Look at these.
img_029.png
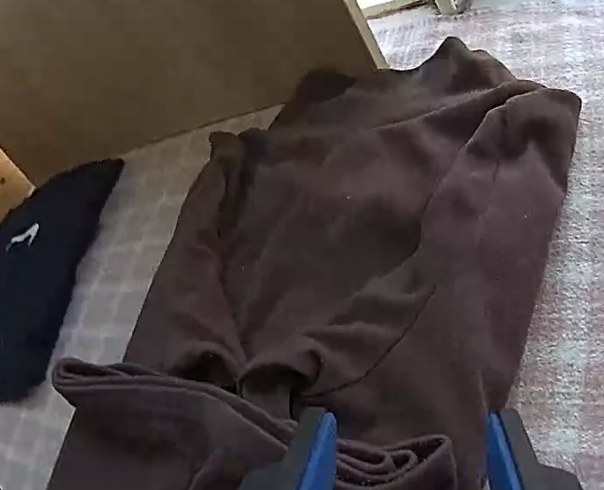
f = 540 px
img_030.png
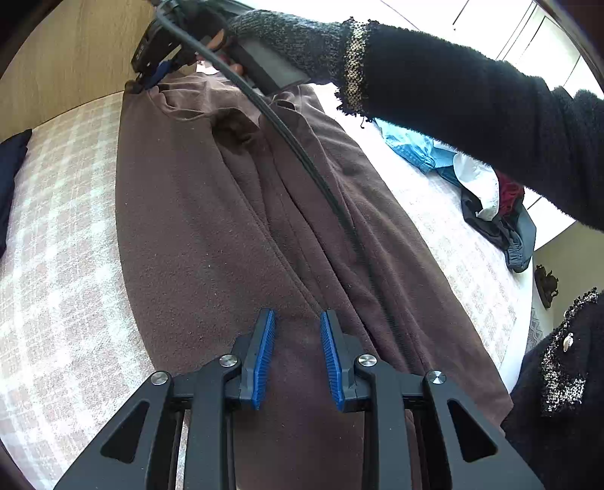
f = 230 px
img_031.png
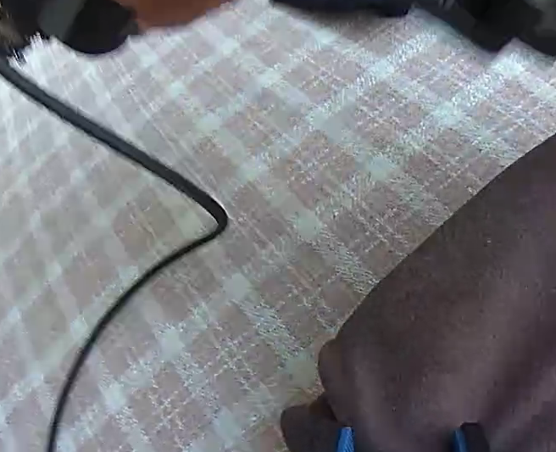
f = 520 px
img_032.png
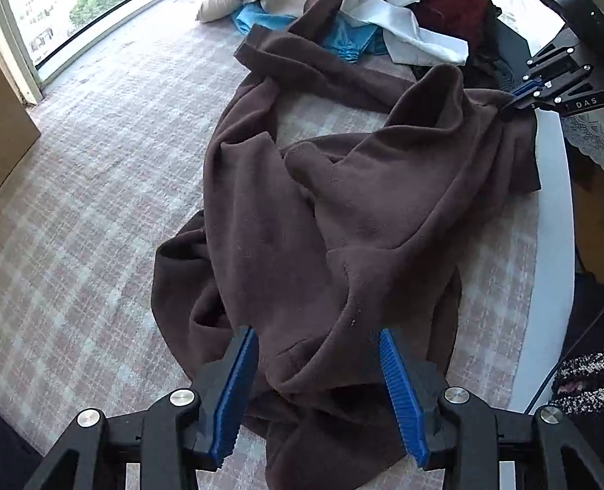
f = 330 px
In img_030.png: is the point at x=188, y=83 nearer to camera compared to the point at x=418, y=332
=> no
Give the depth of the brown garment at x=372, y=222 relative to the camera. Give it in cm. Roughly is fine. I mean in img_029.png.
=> approximately 29 cm
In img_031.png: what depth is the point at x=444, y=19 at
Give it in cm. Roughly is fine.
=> approximately 9 cm
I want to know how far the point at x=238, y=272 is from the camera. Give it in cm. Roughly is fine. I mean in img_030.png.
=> approximately 13 cm
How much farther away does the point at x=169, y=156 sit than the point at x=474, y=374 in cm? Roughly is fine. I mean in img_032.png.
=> approximately 6 cm
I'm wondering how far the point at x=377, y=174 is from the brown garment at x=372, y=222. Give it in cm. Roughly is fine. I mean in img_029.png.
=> approximately 4 cm
